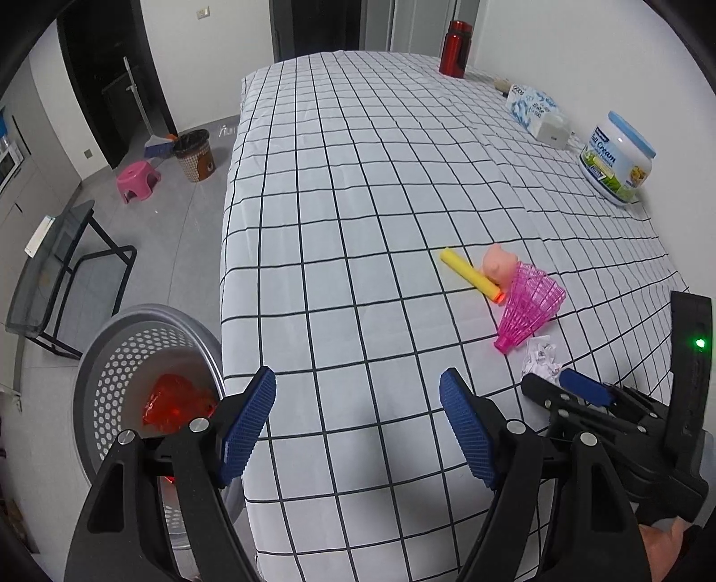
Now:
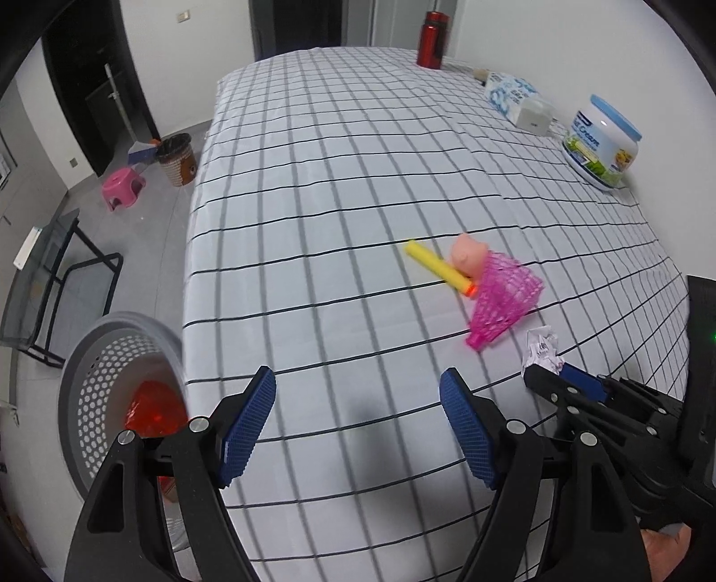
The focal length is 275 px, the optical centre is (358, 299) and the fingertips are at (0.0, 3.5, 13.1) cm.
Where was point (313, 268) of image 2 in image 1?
[353, 270]
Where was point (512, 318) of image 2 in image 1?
[536, 324]
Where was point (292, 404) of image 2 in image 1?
[330, 400]
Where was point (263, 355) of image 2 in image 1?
[304, 353]
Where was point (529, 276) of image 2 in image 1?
[554, 286]
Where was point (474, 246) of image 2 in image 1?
[505, 256]
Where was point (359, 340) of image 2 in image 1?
[398, 340]
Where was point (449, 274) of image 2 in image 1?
[480, 281]
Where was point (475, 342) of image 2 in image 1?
[503, 346]
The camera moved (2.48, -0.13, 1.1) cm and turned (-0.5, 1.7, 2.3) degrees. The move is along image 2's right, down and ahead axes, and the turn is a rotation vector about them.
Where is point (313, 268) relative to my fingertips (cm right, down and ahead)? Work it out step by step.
Same point in image 1: (353, 270)
Lens distortion: small
Corrected for the turn = (353, 270) rotated by (0.5, -1.7, -2.3) degrees = (344, 268)
Parallax in x = 344 - 313 = 31 px
Pixels from centre = 344 - 358 = -14 px
Depth = (focal length * move right - pixels from centre * move ahead) / parallax = (275 * 2.48 - (-14) * 1.1) / 31 = (682 - (-15.4)) / 31 = 697.4 / 31 = 22.5 cm
Right of the camera = (x - centre x) * depth / focal length = (313 - 358) * 22.5 / 275 = -3.7 cm
Down from the camera = (y - centre y) * depth / focal length = (268 - 299) * 22.5 / 275 = -2.5 cm
From the fingertips = (right, down, depth) - fingertips = (-3.7, -2.5, 22.5) - (0.0, 3.5, 13.1) = (-3.7, -6.0, 9.4) cm
Between the fingers? no
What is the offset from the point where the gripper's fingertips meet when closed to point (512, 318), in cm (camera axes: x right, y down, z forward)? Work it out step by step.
Same point in image 1: (536, 324)
Lens distortion: too large to triangulate
Depth by eye ≈ 18.8 cm
Right of the camera ≈ 11.8 cm
Down from the camera ≈ 1.4 cm
From the fingertips = (right, down, depth) - fingertips = (11.8, 1.4, 18.8) - (0.0, 3.5, 13.1) = (11.8, -2.1, 5.7) cm
Between the fingers? no
